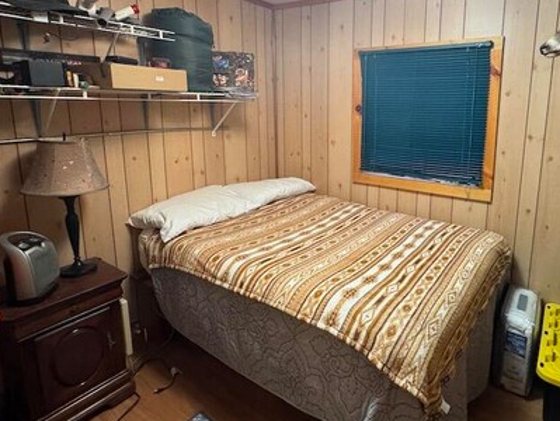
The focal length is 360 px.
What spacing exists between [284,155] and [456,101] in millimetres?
1594

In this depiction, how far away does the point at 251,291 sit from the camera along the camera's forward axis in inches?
64.2

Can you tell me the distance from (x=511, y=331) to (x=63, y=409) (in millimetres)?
2196

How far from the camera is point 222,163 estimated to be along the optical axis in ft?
9.46

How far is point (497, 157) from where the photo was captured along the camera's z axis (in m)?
2.03

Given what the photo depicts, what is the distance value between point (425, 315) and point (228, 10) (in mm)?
2482

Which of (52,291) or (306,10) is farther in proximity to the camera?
(306,10)

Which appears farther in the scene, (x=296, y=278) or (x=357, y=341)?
(x=296, y=278)

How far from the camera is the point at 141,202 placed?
8.12ft

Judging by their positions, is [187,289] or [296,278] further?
[187,289]

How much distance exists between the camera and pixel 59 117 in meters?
2.06

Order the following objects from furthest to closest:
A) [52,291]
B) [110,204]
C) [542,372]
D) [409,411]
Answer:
[110,204] → [52,291] → [542,372] → [409,411]

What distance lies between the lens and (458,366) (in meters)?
1.39

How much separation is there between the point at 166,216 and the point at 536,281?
2.23 meters

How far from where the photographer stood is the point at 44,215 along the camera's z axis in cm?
213

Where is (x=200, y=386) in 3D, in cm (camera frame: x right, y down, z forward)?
(-41, 95, 225)

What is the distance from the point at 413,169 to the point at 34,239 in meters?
2.14

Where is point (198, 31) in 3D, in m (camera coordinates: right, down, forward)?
(-0.48, -1.11, 2.21)

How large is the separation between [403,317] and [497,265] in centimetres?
83

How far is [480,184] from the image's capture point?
6.98 feet

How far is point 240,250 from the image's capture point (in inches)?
74.5

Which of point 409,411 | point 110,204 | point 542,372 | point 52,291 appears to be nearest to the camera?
point 409,411

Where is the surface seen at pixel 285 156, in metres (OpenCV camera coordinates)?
(0.08, -0.51, 3.25)
